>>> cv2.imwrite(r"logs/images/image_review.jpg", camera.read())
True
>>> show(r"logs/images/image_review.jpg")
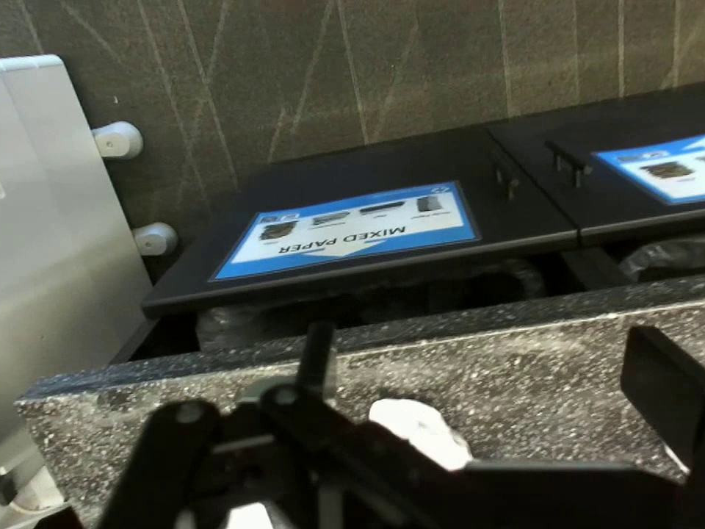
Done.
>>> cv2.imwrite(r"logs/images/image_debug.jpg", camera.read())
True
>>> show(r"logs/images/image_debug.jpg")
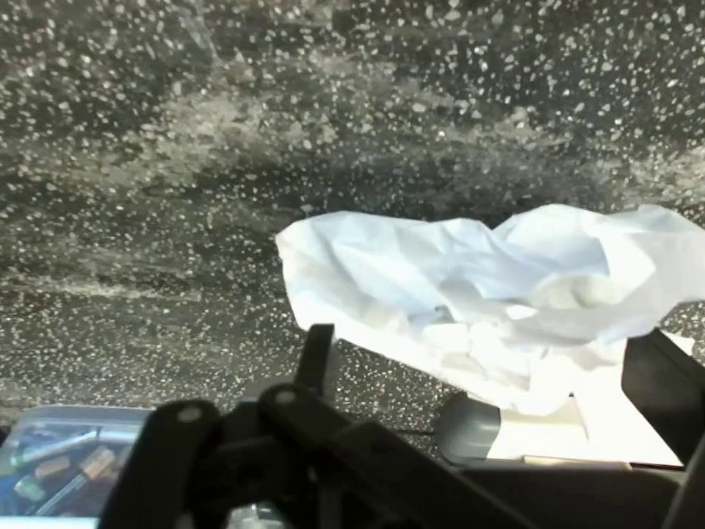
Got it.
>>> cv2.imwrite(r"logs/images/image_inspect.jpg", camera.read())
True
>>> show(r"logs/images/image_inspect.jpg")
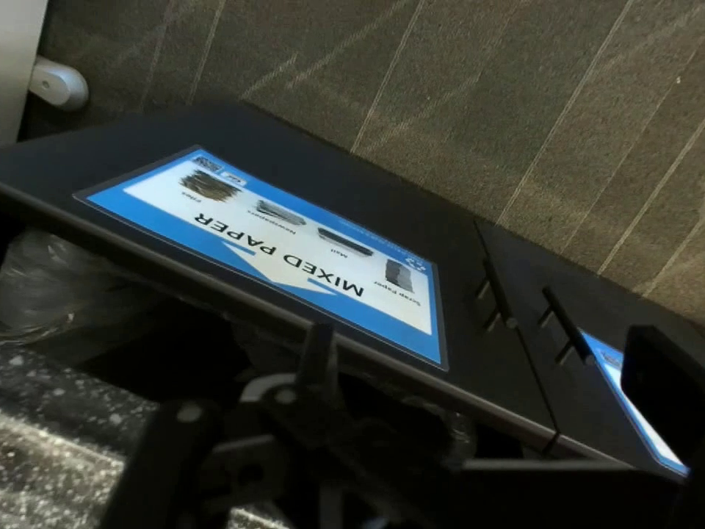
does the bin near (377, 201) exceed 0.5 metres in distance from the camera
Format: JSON {"answer": true}
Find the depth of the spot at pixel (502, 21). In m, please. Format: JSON {"answer_m": 0.875}
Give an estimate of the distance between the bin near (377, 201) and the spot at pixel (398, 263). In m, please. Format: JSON {"answer_m": 0.197}
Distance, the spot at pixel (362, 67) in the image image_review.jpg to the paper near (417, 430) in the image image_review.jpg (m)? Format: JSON {"answer_m": 0.877}
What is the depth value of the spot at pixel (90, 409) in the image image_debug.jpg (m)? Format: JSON {"answer_m": 0.310}
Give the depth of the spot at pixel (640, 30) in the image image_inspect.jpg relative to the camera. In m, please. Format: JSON {"answer_m": 0.857}
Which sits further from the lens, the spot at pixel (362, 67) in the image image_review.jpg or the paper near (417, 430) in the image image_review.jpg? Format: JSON {"answer": "spot at pixel (362, 67) in the image image_review.jpg"}
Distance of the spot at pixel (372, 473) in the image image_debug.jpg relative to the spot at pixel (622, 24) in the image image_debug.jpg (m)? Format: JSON {"answer_m": 0.139}
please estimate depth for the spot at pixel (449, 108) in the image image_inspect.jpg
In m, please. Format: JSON {"answer_m": 0.933}
